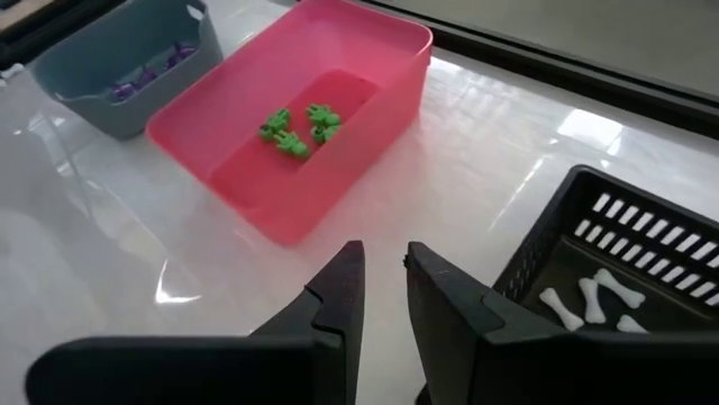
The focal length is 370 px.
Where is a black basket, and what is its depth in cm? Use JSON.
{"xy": [608, 226], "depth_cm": 20.3}
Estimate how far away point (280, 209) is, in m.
0.210
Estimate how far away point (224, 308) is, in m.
0.242
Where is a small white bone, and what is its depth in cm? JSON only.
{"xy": [633, 297], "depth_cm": 20.0}
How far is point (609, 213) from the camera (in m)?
0.199
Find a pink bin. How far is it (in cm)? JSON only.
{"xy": [340, 55], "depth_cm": 33.8}
